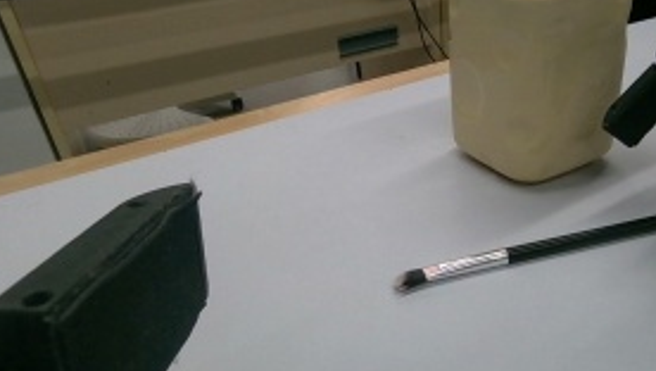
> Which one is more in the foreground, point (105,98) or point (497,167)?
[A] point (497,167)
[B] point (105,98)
A
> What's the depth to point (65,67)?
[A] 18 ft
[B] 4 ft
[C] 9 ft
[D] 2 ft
B
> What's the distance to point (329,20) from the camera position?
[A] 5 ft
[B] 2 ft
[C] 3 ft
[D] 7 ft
A
